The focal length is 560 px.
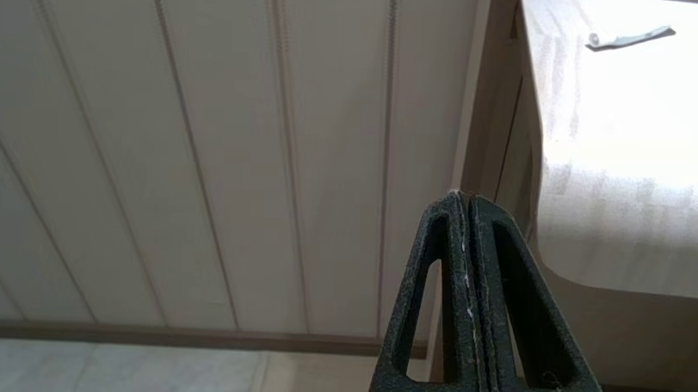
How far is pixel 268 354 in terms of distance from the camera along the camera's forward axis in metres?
1.11

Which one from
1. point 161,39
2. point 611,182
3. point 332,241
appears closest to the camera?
point 611,182

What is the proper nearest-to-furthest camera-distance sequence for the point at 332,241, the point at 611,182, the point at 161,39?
1. the point at 611,182
2. the point at 161,39
3. the point at 332,241

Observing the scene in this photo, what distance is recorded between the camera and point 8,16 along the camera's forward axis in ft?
2.28

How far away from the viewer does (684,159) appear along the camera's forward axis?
0.29 metres

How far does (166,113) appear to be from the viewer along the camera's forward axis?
763 mm

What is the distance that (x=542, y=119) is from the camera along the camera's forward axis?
0.996ft

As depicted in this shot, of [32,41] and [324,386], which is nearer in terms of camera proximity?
[32,41]

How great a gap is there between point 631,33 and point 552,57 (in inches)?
2.49

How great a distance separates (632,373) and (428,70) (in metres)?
0.74

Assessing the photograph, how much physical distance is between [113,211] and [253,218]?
0.22 meters

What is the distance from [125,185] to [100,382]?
46.5 centimetres

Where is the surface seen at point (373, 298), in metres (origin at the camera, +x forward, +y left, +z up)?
(1.001, -0.047, -0.185)

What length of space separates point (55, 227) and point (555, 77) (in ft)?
2.89

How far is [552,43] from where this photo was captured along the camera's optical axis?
0.35 meters

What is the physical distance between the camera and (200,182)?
0.85 m

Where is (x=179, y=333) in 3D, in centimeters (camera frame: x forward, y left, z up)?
(113.7, 33.0, -27.4)

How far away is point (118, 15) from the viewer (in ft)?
2.21

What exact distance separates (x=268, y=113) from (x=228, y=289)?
0.42 metres

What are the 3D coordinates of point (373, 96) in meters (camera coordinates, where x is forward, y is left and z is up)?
(0.701, -0.032, 0.122)

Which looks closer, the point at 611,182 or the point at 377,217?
the point at 611,182

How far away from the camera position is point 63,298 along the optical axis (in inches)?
44.10

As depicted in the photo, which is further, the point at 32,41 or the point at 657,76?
the point at 32,41
